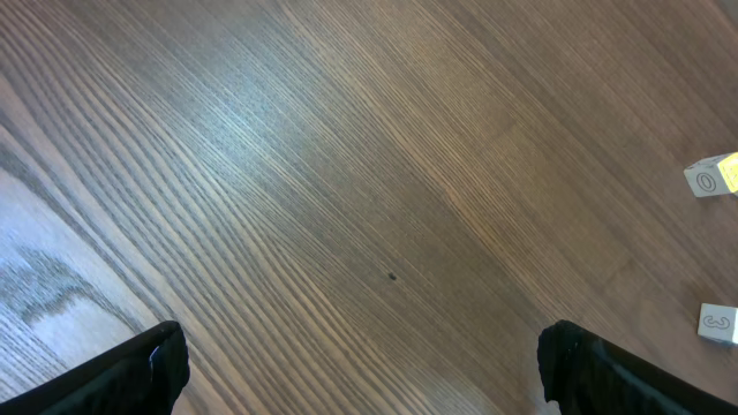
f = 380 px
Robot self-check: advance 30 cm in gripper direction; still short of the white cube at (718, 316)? No.
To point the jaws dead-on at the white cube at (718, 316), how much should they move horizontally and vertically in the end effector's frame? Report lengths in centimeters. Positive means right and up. [31.4, -16.1]
